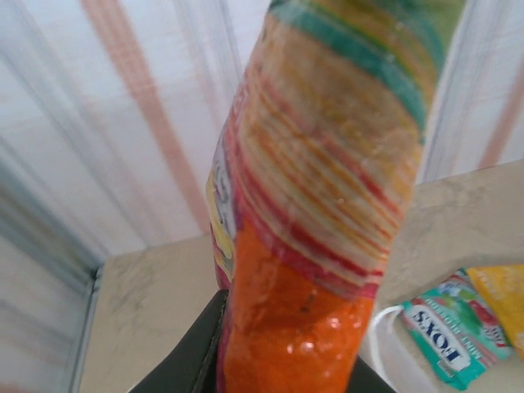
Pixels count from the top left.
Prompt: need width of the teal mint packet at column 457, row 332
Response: 0.121 m

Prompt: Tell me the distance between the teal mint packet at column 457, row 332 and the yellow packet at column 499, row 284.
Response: 0.100 m

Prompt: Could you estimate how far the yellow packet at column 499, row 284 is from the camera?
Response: 0.476 m

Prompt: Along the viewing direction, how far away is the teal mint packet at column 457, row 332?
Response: 0.460 m

